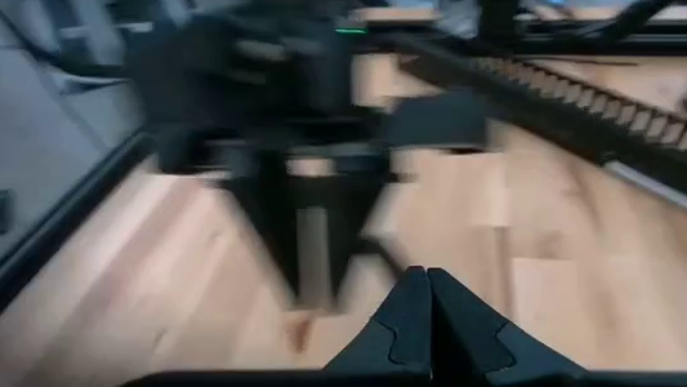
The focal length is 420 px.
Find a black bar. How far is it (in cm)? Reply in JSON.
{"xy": [0, 284], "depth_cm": 29.9}
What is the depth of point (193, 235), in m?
0.35
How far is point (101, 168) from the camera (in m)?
0.39
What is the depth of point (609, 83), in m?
0.48
